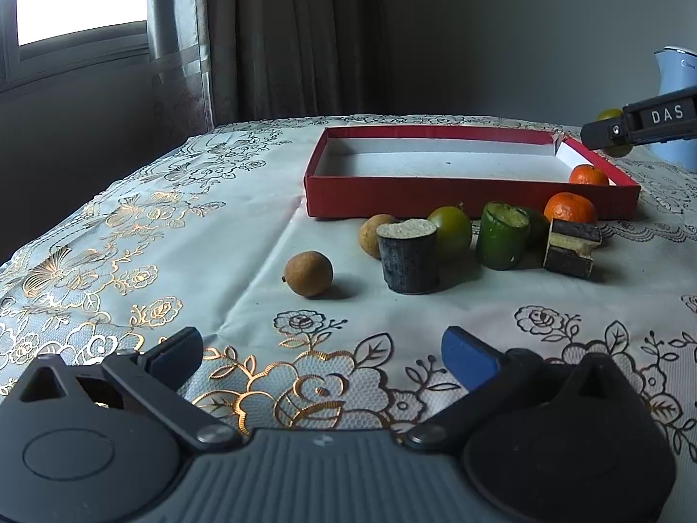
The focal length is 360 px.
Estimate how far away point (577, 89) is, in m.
0.946
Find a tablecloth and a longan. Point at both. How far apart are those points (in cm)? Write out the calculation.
Tablecloth: at (90, 275), depth ≈ 23.0 cm
Longan: at (309, 274), depth ≈ 19.3 cm
Offset across the image ≈ 16.6 cm
Depth offset = 23.0 - 19.3 = 3.7 cm
Distance = sqrt(offset across the image^2 + depth offset^2) = sqrt(16.6^2 + 3.7^2) = 17.0 cm
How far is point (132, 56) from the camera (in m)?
0.704
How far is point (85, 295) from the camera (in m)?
0.207
